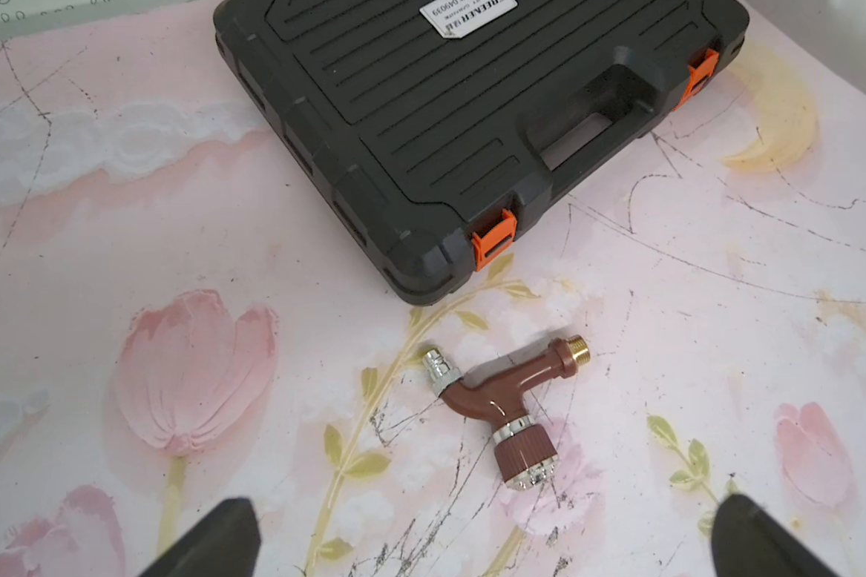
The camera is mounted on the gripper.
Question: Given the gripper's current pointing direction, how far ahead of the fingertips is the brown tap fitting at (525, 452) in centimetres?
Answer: 16.4 cm

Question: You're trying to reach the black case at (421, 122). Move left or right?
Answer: left

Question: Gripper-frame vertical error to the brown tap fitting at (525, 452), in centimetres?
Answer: down by 16.6 cm

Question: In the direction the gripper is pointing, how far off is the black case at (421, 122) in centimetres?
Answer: 28.8 cm

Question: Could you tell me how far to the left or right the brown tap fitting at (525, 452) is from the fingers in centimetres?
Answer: right by 2.6 cm

